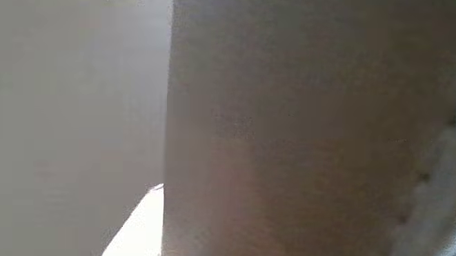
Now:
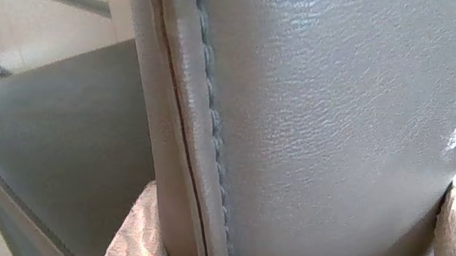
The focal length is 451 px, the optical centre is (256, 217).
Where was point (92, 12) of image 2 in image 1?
out of view
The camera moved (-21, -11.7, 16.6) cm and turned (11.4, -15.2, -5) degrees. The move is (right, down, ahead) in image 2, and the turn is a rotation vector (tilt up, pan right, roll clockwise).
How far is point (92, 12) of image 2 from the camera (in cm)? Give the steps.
Same point in image 1: out of view, so can't triangulate
Depth by eye ≈ 90.3 cm
